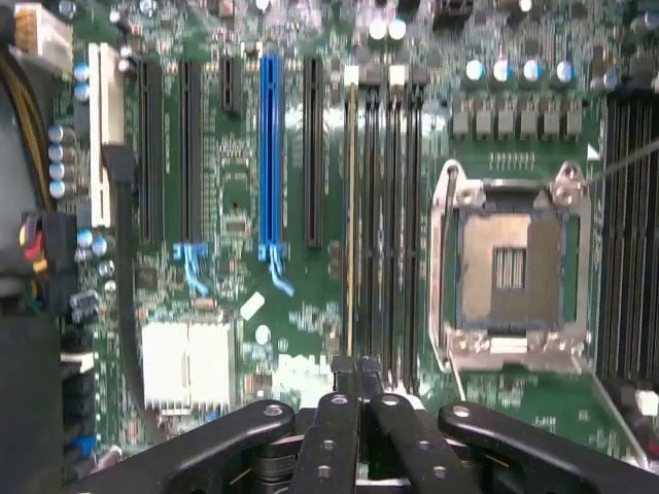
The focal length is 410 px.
(1) Depth estimate for the board near (237,206), please. Answer in a sentence.
Solution: The depth is 20.4cm.
(2) How far into the scene is pixel (226,365), counting from the camera? Tell me briefly.
Solution: About 20.1cm from the camera.
(3) Say whether the empty socket near (511,268) is located less than 9.9cm from the camera that shot this. Return a boolean.
Solution: false
